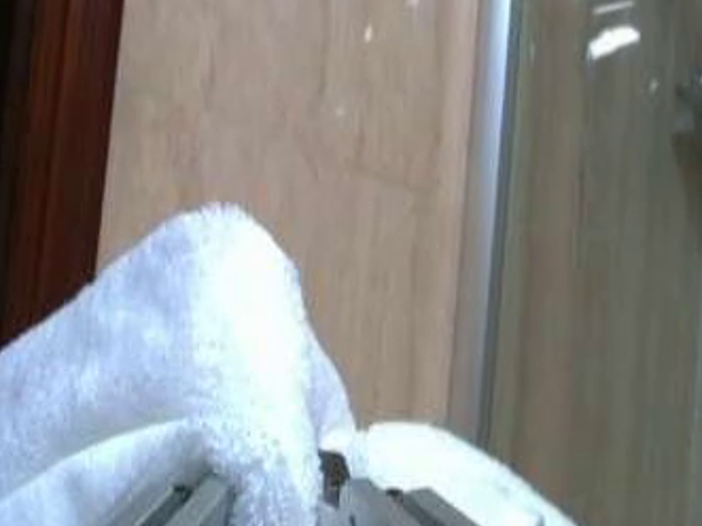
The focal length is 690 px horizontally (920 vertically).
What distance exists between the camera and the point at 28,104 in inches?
18.68

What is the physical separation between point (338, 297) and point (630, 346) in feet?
1.370

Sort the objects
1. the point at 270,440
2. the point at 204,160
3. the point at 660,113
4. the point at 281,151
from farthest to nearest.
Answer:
the point at 660,113 → the point at 281,151 → the point at 204,160 → the point at 270,440

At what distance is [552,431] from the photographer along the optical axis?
89.5 centimetres

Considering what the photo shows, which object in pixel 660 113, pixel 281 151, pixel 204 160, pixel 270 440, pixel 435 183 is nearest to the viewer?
pixel 270 440

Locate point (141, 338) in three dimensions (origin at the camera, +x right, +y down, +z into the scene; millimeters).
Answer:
(-63, 17, 199)

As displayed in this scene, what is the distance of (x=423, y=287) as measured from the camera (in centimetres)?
81.6

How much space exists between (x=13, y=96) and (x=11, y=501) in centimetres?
35.2

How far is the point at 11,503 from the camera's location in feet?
0.659

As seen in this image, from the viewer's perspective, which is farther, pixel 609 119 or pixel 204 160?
pixel 609 119

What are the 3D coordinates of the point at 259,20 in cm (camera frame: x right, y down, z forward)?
(-8.7, -17.2, 63.7)

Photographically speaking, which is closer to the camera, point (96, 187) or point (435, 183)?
point (96, 187)

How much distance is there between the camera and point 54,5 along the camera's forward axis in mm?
482

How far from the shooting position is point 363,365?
2.453ft

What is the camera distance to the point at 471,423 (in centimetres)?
84.3

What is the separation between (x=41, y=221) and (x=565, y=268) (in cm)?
61.2

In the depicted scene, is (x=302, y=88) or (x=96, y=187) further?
(x=302, y=88)

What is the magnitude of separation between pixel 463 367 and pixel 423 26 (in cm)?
30.6

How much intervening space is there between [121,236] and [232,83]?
153 millimetres

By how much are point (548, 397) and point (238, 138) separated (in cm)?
47.1

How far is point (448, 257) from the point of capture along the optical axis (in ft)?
2.789

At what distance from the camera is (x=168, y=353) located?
0.638ft

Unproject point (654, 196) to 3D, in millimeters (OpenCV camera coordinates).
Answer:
(372, -64, 922)
